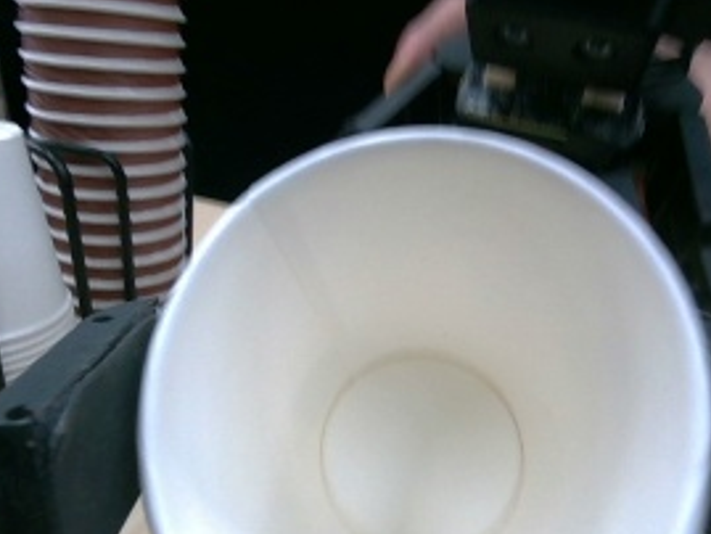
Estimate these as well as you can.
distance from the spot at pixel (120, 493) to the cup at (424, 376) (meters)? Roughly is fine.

About 0.05 meters

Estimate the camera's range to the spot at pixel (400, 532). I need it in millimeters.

About 94 millimeters

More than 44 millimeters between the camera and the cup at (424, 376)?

Yes

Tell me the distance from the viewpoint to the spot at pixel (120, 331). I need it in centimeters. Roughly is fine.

About 8 centimeters

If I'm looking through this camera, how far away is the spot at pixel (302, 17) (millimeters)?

About 826 millimeters

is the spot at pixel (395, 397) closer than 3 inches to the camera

No

